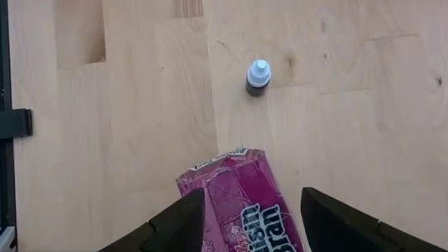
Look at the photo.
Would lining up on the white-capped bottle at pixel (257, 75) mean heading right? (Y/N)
Y.

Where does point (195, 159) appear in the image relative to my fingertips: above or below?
Point (195, 159) appears above the fingertips in the image.

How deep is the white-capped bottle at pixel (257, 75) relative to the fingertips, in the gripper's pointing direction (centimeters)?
Looks like 11.8 cm.

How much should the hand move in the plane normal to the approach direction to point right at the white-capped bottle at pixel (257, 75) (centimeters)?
You'd move 1.3 cm right and 3.7 cm up.

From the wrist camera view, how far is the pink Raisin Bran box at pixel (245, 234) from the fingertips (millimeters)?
About 18 mm straight-line.

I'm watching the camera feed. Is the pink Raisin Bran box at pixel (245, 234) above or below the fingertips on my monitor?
The pink Raisin Bran box at pixel (245, 234) appears below the fingertips in the photo.

